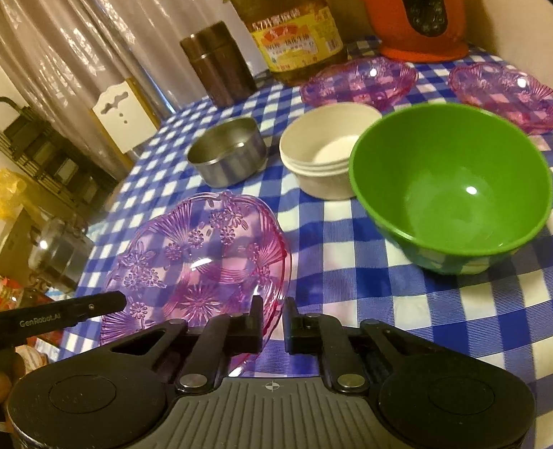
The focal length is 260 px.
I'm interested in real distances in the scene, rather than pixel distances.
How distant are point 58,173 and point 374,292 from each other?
2411mm

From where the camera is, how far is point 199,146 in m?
0.396

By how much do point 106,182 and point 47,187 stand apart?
64.4cm

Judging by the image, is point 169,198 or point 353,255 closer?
point 353,255

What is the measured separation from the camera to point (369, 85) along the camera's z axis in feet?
1.300

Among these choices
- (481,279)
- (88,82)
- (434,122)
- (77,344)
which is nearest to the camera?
(481,279)

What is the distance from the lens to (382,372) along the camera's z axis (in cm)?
6.2

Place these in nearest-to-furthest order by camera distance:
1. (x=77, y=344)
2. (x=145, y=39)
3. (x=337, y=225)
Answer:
(x=337, y=225), (x=77, y=344), (x=145, y=39)

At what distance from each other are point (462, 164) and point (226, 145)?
33.8 cm

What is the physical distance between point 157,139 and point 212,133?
0.312m

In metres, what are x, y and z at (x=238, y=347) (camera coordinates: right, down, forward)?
(-0.013, 0.042, 0.084)

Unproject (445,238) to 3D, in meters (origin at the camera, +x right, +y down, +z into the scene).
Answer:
(0.135, 0.010, 0.185)

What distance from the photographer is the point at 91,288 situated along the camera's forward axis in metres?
0.353

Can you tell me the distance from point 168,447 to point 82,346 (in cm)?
38.2

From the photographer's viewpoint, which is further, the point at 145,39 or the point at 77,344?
the point at 145,39

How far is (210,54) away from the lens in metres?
0.479

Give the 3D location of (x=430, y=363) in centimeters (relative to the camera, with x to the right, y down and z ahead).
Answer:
(4.2, 3.7, 5.7)

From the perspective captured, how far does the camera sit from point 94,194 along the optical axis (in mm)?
1975

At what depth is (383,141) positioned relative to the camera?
199mm

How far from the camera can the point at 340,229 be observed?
24.3 centimetres

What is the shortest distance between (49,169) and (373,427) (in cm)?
243.7

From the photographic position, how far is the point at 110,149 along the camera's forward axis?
183.7 centimetres

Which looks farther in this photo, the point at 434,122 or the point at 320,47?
the point at 320,47
